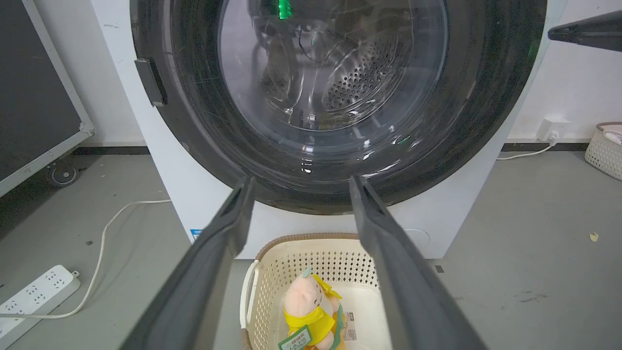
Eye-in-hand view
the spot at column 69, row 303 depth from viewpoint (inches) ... 21.1
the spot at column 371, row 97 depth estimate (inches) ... 14.9
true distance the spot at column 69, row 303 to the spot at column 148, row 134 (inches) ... 20.1
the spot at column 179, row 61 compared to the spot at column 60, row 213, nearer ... spot at column 179, row 61
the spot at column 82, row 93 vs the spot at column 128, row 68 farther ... spot at column 82, row 93
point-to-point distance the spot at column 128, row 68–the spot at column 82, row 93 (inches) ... 34.7
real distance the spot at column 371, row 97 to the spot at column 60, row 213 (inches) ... 42.4
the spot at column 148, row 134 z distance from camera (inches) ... 15.1
